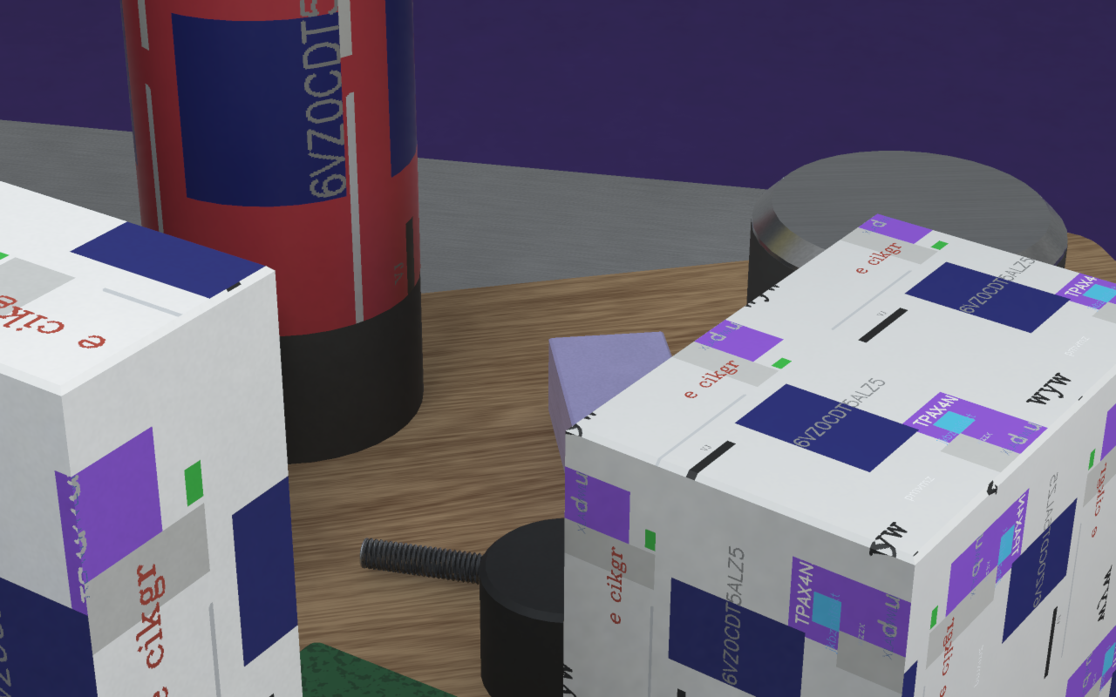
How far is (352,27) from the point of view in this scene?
0.545m

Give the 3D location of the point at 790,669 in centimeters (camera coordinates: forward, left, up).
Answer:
(30.5, -3.3, -4.5)

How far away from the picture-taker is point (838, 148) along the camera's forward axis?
266.3 cm

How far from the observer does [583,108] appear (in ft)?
9.090

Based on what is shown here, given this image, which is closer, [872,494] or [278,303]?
[872,494]

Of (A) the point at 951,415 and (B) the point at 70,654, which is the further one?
(A) the point at 951,415

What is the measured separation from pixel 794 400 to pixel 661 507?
0.028 metres

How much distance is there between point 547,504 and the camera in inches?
22.82

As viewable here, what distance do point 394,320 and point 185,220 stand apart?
0.065 m

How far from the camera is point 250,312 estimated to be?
279 millimetres

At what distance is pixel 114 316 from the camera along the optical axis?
26.8 centimetres

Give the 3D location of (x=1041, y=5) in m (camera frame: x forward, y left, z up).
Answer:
(3.114, -0.692, 0.491)

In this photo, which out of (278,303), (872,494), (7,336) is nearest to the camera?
(7,336)

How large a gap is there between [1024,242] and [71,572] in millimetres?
239

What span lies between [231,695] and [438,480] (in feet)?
0.954

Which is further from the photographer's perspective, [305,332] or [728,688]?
[305,332]

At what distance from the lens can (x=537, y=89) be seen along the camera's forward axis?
9.273ft

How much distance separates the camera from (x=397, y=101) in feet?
1.863

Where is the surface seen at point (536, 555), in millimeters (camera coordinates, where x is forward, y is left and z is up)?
(502, 5, -48)

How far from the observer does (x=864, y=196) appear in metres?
0.461

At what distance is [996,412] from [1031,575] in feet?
0.087

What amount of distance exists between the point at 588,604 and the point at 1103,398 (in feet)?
0.274

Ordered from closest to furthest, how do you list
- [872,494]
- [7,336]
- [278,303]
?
[7,336] → [872,494] → [278,303]
